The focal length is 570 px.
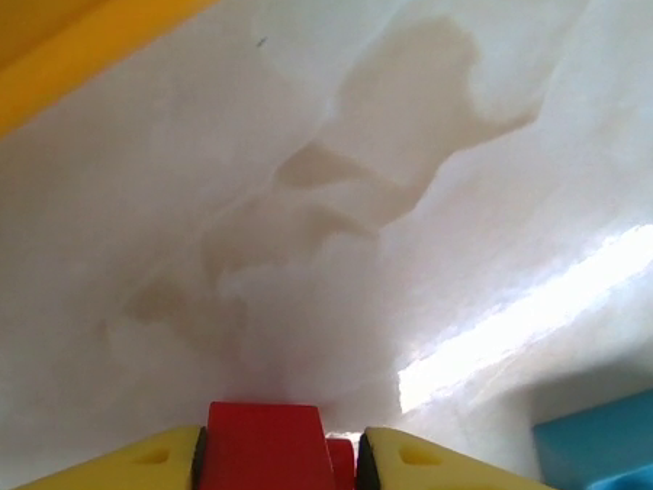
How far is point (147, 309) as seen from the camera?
0.100 metres

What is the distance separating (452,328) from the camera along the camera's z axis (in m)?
0.109

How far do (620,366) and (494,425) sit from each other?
2.7 centimetres

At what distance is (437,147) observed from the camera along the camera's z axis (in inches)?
4.02

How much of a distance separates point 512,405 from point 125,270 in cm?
7.8

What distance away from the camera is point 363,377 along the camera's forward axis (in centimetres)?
10.9

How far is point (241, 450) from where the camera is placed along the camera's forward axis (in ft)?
0.278

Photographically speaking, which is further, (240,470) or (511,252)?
(511,252)

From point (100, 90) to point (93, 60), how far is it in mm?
31

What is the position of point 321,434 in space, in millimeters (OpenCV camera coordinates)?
(-1, 30, 91)

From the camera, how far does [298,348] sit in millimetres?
106

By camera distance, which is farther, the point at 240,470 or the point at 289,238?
the point at 289,238

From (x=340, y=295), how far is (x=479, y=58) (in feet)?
0.156

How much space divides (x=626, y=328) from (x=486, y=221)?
1.43 inches

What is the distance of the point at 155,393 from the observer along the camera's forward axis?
0.339ft

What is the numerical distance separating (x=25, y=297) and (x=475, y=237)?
3.20 inches

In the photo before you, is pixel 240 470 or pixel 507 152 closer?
pixel 240 470

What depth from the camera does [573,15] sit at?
3.98 inches

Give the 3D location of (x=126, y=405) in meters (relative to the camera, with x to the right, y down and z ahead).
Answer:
(-0.037, 0.030, 0.103)

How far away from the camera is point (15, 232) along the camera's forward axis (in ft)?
0.308

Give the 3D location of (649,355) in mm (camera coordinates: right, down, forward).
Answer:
(63, 22, 116)
